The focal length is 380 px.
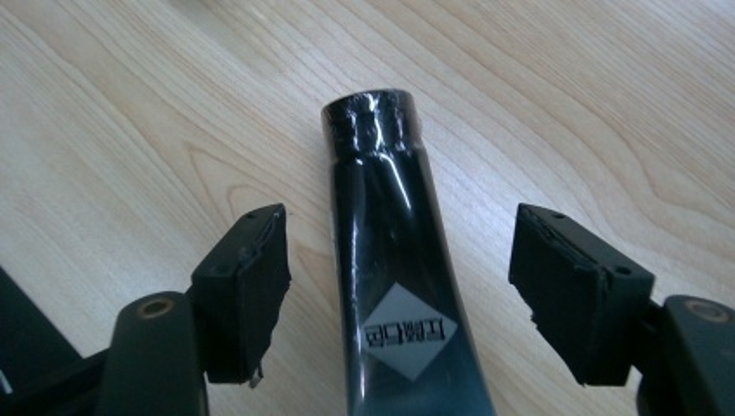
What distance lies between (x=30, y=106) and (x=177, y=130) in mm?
78

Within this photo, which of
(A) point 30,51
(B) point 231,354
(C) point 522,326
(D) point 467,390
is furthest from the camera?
(A) point 30,51

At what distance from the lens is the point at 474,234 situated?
0.17 m

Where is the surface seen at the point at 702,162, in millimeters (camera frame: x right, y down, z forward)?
(148, -20, 165)

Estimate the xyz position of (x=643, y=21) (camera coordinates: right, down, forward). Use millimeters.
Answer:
(130, -87, 175)

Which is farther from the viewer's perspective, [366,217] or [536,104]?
[536,104]

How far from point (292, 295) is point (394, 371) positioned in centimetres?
5.9

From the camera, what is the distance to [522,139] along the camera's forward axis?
17.1cm

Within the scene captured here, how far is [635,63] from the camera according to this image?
0.566ft

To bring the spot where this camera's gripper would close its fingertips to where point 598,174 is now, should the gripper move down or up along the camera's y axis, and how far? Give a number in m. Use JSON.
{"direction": "up", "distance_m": 0.021}

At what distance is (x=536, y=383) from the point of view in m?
0.16

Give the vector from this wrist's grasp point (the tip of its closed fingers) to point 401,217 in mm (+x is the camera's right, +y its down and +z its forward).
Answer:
(3, -3, 22)

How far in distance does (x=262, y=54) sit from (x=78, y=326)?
0.15 metres

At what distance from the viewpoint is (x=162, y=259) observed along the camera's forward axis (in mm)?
172

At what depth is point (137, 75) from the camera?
0.18 metres

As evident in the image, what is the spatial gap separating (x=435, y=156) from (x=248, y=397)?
0.13m

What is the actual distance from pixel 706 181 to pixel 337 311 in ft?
0.56

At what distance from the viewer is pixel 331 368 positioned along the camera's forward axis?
0.16 metres

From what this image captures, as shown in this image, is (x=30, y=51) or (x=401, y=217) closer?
(x=401, y=217)

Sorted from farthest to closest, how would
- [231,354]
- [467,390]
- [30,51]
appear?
[30,51] → [467,390] → [231,354]

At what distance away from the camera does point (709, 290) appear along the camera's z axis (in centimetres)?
15.8

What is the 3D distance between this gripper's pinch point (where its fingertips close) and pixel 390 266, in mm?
25

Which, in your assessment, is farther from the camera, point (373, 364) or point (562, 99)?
point (562, 99)

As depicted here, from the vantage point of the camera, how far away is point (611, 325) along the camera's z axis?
2.58 inches

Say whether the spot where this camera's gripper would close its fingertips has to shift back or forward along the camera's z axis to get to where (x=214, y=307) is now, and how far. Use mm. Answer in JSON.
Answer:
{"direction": "back", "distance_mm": 47}

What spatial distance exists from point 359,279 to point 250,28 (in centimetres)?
13.6

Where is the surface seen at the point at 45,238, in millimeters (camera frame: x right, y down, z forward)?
(-152, 15, 177)
